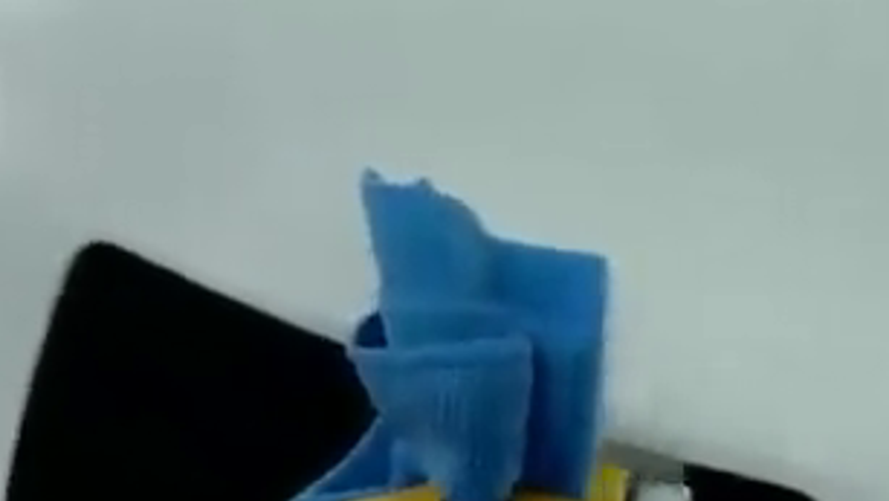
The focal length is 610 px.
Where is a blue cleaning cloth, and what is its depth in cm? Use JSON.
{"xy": [479, 354], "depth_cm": 9.8}
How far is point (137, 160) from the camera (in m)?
0.186
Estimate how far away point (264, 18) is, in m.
0.189
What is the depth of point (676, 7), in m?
0.158
